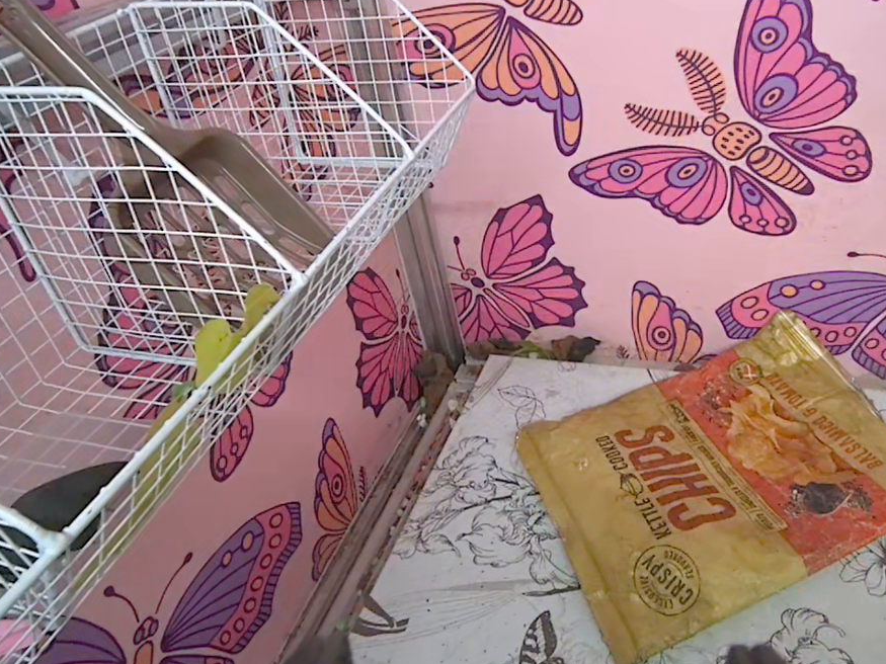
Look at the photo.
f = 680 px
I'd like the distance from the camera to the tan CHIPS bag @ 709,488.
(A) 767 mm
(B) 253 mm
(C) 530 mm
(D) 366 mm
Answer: C
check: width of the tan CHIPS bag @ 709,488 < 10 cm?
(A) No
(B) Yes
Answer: A
